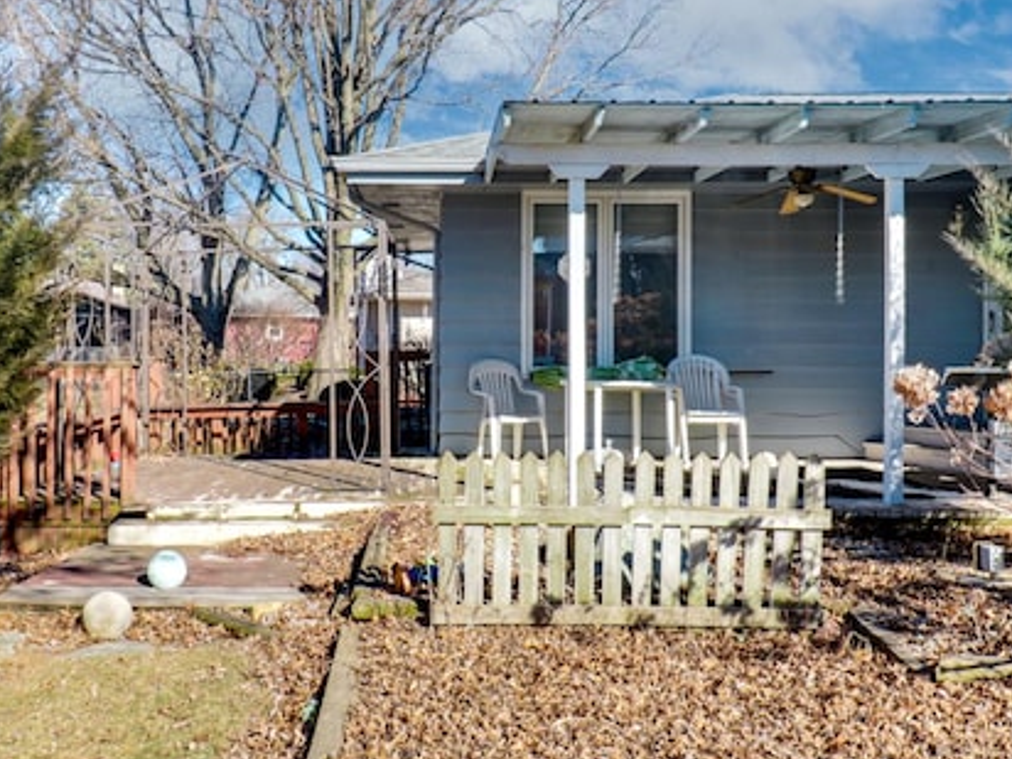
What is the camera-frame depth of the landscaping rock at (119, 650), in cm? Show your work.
Edge pixels: (71, 654), (157, 647)
Physical size parallel to the image plane ~ 37.7 cm
Size in pixels = sqrt((157 - 71)**2 + (654 - 647)**2) = 86 px
Focal length ~ 960 px
Depth = focal length * physical size / size in pixels = 960 * 37.7 / 86 = 420.8 cm
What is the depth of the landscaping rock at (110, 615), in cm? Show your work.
Edge pixels: (80, 615), (134, 615)
Physical size parallel to the image plane ~ 25.3 cm
Size in pixels = 134 - 80 = 54 px
Depth = focal length * physical size / size in pixels = 960 * 25.3 / 54 = 449.8 cm
